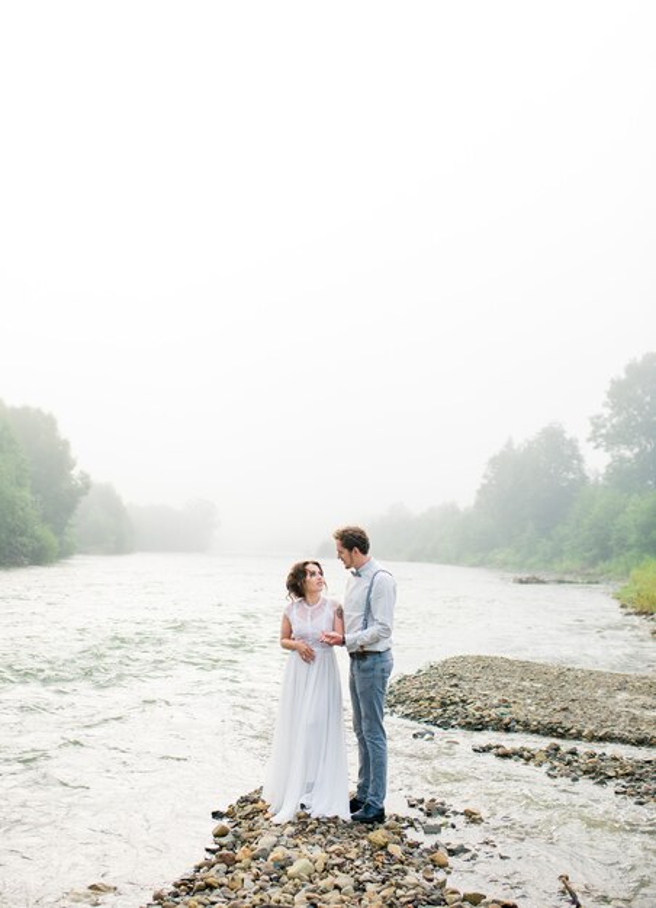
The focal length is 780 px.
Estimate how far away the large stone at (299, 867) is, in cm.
810.2
